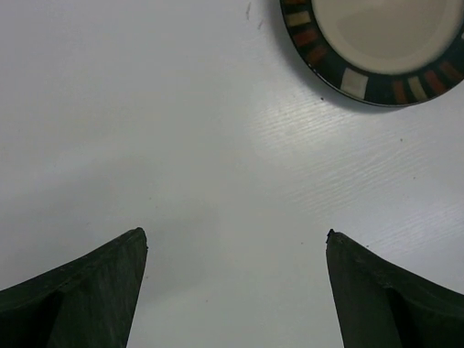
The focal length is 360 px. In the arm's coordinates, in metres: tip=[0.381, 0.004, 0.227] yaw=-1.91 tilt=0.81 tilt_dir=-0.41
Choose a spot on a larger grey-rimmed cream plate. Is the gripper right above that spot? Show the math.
Larger grey-rimmed cream plate: at (390, 38)
Going straight down, the gripper lands at: (228, 199)
Gap right in the picture ≈ 0.162 m
Gap up in the picture ≈ 0.159 m
Picture right, in the arm's axes = (cos(yaw), sin(yaw)) = (cos(-1.91), sin(-1.91)) = (-0.333, -0.943)
Picture up, in the arm's axes = (-sin(yaw), cos(yaw)) = (0.943, -0.333)
Move = gap right · picture right + gap up · picture up = 0.162 · (-0.333, -0.943) + 0.159 · (0.943, -0.333) = (0.096, -0.206) m
New position = tip + move = (0.381, 0.004) + (0.096, -0.206) = (0.477, -0.202) m
Length of the move = √(0.096² + (-0.206)²) = 0.227 m
Lined up (within 0.02 m)? 0.227 ≥ 0.02, so no
